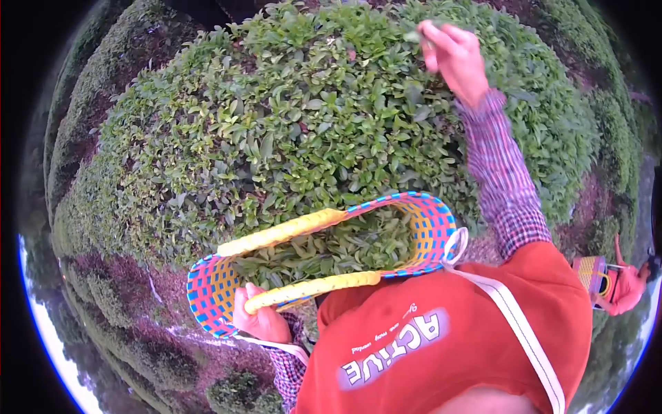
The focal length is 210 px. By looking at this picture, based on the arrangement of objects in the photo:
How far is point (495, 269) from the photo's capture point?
210 millimetres

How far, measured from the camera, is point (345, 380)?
6.80 inches

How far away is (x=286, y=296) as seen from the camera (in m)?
0.171

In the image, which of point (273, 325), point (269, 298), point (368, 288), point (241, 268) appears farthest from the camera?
point (241, 268)

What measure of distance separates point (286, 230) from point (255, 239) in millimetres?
30

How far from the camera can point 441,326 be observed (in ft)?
0.608

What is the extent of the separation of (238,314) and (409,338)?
196 mm

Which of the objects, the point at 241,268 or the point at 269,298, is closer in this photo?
the point at 269,298

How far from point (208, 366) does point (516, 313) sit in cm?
317.9

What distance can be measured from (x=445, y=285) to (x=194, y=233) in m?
0.598

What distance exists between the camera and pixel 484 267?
237 mm

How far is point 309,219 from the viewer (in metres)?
0.205

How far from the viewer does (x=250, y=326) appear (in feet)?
0.725

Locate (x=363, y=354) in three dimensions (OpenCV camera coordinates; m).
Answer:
(0.021, 0.156, 0.201)

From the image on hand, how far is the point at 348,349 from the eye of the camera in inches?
8.46

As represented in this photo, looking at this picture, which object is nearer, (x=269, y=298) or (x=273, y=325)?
(x=269, y=298)

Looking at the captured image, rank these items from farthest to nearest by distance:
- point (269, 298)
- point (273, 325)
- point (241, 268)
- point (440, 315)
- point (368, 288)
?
point (241, 268) > point (368, 288) > point (273, 325) > point (440, 315) > point (269, 298)

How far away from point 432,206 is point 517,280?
0.219 m

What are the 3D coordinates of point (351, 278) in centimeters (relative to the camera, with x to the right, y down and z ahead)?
(0.6, 6.0, 19.6)

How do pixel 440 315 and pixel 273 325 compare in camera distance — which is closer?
pixel 440 315

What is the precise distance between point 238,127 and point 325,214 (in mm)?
310

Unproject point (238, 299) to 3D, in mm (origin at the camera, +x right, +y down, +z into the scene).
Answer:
(-128, 102, 219)

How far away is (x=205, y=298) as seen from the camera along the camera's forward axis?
13.44 inches
